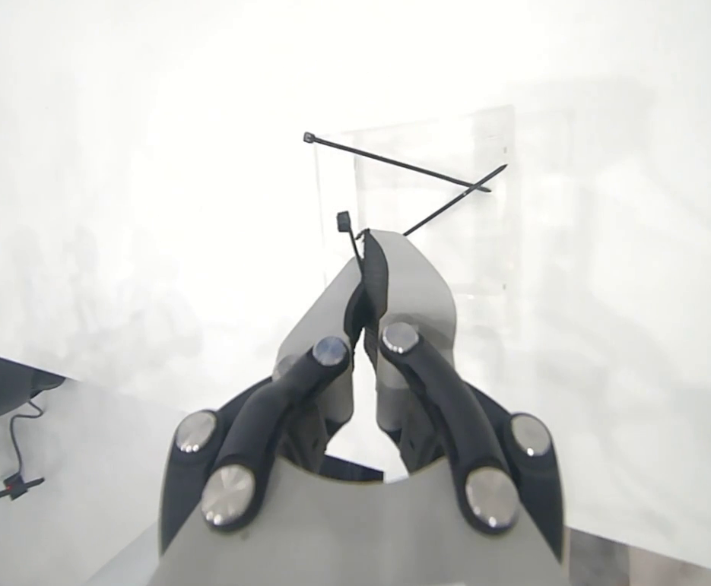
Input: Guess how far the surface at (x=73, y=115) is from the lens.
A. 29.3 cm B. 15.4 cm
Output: A
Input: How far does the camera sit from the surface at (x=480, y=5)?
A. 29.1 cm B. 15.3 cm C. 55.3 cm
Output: B
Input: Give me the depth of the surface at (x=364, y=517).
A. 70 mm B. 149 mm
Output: A
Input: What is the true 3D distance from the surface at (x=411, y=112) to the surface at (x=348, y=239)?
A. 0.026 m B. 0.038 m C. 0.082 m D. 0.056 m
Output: C
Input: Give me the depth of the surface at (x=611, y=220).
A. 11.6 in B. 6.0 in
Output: B
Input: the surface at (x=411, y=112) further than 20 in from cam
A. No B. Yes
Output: A
